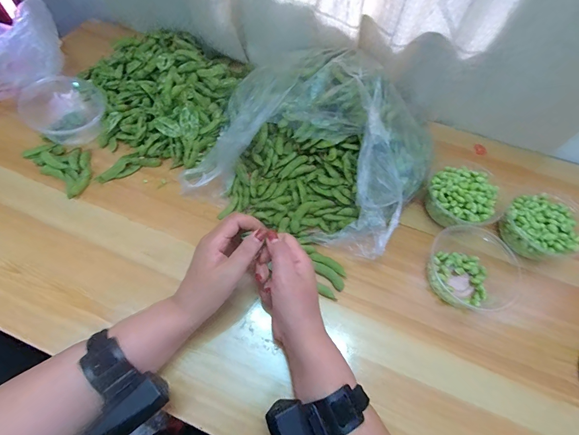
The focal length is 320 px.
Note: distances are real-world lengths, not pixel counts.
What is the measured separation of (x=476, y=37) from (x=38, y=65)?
2.345ft

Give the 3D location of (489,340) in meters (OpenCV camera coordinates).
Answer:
(0.274, 0.168, 0.435)

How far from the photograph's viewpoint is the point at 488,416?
0.390 metres

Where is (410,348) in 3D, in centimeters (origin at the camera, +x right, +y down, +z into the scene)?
(16.2, 17.4, 42.8)

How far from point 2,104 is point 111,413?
59.4cm

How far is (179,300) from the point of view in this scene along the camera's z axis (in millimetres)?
359

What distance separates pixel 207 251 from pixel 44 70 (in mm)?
479

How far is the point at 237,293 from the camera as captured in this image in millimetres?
426

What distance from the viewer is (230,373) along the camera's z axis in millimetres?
403

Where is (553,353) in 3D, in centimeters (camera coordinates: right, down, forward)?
(35.3, 18.0, 42.4)

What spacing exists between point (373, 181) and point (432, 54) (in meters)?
0.271

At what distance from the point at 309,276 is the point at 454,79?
440 millimetres

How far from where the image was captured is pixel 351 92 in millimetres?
476

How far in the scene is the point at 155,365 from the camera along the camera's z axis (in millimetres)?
347

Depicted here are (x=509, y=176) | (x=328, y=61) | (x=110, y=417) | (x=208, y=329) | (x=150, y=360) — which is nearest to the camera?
(x=110, y=417)

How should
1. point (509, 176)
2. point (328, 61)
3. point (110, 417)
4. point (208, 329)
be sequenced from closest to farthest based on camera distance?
1. point (110, 417)
2. point (208, 329)
3. point (328, 61)
4. point (509, 176)

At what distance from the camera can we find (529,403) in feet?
1.298

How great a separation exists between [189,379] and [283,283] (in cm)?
17.6

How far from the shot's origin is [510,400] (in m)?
0.397

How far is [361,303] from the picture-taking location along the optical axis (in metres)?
0.447

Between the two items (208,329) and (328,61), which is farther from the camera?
(328,61)

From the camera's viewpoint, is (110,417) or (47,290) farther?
(47,290)
